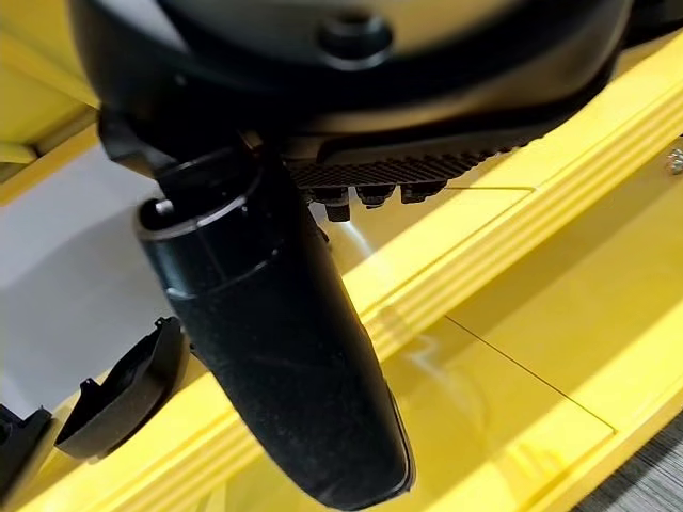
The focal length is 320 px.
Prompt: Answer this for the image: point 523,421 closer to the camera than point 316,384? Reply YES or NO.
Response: NO

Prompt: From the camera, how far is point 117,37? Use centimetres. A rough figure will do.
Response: Around 4 cm

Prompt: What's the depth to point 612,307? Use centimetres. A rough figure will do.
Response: Around 54 cm

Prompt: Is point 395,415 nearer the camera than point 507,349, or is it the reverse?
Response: Point 395,415

